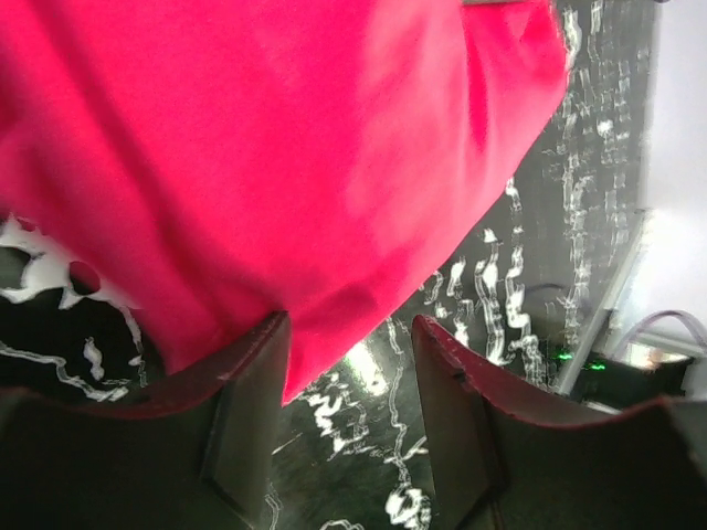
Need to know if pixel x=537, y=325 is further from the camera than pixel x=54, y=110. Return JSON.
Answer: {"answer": true}
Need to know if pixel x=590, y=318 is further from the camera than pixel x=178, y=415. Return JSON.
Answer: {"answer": true}
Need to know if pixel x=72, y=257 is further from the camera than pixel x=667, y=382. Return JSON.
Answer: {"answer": false}
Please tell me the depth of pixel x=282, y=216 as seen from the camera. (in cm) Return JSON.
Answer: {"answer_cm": 12.9}
